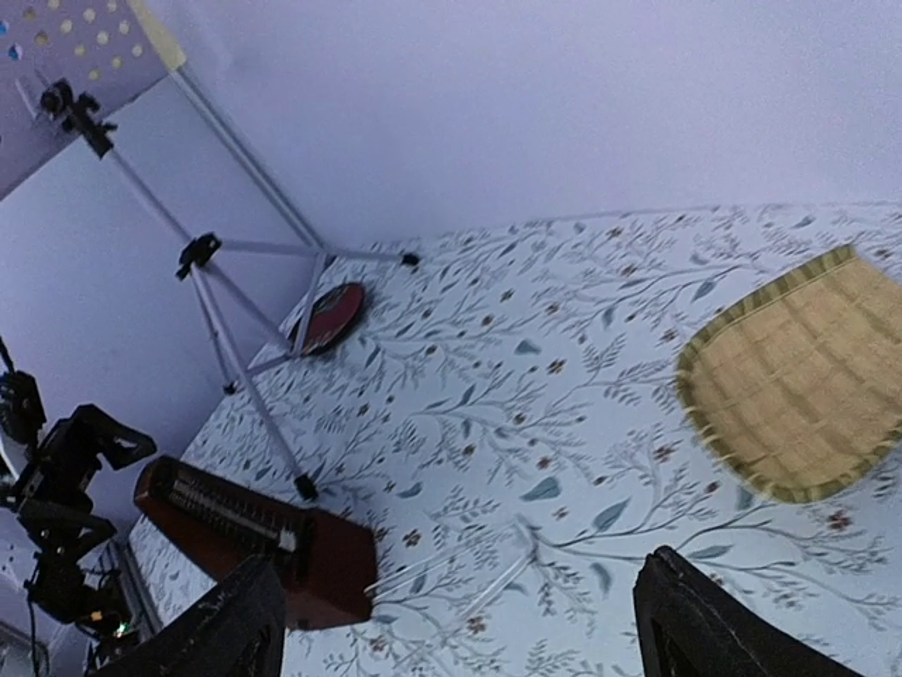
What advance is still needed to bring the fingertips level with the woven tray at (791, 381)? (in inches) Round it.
Still 7 inches.
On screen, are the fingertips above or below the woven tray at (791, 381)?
The fingertips appear below the woven tray at (791, 381) in the picture.
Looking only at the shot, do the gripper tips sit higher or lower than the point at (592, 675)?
In the shot, the gripper tips appear higher than the point at (592, 675).
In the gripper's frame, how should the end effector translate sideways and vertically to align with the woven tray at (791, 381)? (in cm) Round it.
Go 24 centimetres to the right and 6 centimetres down.
